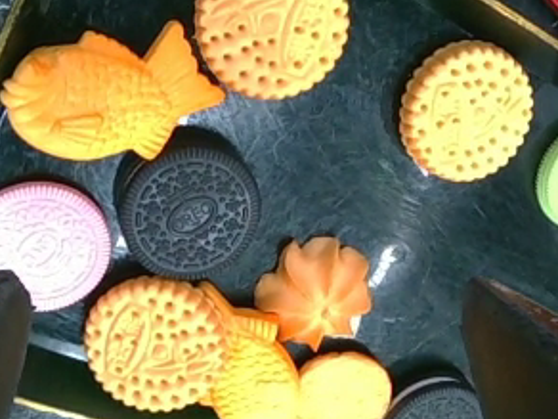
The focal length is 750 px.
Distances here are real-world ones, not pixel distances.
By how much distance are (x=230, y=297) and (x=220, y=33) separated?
0.318 ft

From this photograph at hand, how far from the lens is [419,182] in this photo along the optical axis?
27.2 centimetres

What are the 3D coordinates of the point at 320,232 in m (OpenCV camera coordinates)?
(0.015, 0.008, 0.268)

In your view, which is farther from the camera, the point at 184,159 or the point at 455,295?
the point at 455,295

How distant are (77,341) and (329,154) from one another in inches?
4.29

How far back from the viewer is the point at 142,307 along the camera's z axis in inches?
9.60

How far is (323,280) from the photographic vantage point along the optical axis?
26.7 cm

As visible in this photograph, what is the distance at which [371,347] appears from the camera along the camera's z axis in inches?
11.59

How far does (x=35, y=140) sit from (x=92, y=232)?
0.130ft

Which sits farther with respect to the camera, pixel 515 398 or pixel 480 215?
pixel 480 215

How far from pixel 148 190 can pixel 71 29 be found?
0.175 feet

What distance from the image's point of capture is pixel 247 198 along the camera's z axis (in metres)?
0.240

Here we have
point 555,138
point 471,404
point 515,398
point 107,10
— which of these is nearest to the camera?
point 515,398

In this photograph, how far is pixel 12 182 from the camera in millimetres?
231

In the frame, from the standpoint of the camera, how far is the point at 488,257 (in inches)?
11.55

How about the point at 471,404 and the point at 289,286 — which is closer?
the point at 289,286

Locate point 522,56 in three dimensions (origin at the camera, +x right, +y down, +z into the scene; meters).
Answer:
(0.084, -0.053, 0.258)

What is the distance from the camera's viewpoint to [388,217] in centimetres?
27.4

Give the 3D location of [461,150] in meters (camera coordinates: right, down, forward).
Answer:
(0.062, -0.020, 0.255)

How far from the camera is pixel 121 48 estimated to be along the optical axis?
0.213 m

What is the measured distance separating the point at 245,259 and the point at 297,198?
28 mm

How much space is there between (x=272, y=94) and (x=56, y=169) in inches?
2.82

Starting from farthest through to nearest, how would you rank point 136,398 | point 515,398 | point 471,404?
point 471,404 > point 136,398 > point 515,398
